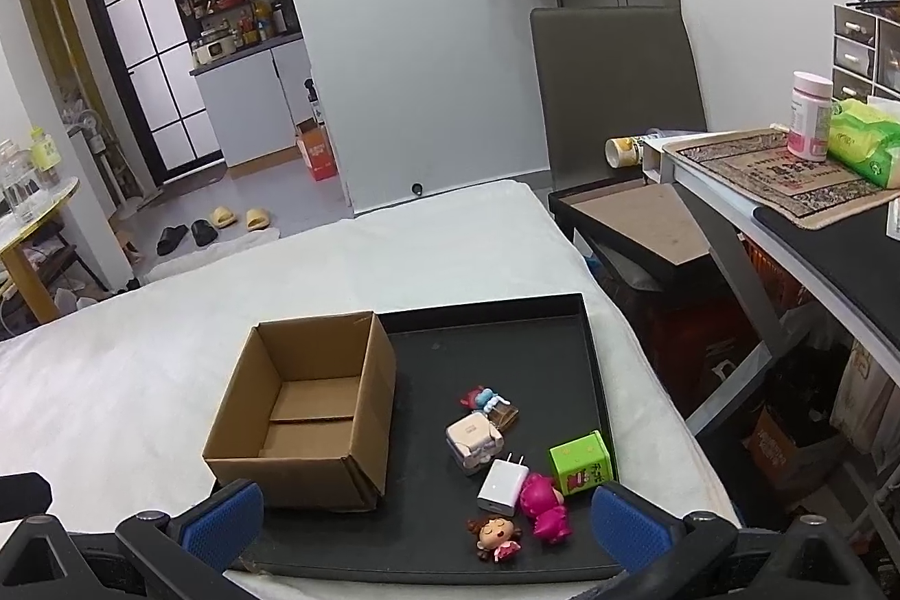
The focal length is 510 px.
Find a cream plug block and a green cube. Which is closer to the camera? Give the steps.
Cream plug block: at (474, 441), depth ≈ 47.3 cm
Green cube: at (581, 463), depth ≈ 42.8 cm
Comparison: 42.8 < 47.3
Closer: green cube
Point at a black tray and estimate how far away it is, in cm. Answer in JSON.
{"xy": [549, 334], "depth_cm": 61.1}
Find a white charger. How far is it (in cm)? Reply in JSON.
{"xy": [502, 483], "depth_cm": 46.1}
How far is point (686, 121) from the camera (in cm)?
94.4
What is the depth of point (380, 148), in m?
1.820
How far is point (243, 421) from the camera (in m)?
0.520
